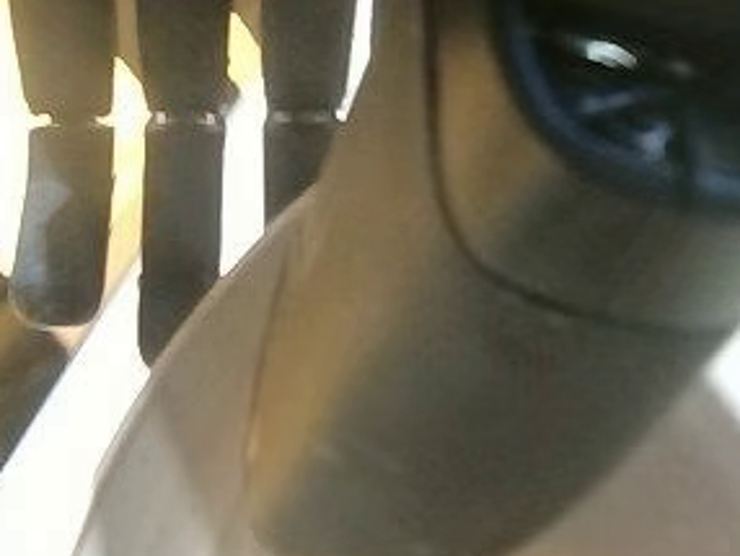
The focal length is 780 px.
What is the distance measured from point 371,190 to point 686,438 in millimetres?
74

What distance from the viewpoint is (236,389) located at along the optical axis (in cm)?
9.7

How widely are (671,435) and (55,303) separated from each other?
0.09 metres

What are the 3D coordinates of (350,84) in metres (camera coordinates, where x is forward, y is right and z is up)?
(0.125, -0.003, 0.031)

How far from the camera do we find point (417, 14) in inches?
2.16

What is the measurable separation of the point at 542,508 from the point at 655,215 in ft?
0.11

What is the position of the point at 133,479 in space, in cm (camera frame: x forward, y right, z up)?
(9.5, -2.9, -2.4)

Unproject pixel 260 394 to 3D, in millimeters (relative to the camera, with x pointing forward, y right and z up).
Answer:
(80, -11, -12)

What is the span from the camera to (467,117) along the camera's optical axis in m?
0.05

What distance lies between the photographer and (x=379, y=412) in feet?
0.21

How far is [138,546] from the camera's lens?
0.313 feet

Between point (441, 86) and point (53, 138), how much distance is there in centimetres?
8.7

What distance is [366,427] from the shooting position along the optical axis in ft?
0.22

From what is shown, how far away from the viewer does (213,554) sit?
10.0 centimetres

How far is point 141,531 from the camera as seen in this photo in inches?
3.75

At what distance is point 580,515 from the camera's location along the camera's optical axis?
112 mm
